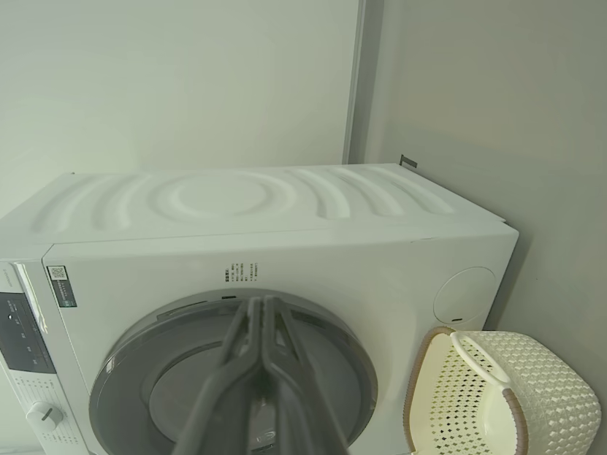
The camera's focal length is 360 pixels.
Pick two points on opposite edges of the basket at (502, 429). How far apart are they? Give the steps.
Real size ≈ 29.4 cm
Edges: (404, 422), (593, 437)
Size in the image = √((593 − 404)² + (437 − 422)²) = 190 px
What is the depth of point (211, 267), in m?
0.476
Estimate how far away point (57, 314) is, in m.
0.479
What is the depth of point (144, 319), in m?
0.495
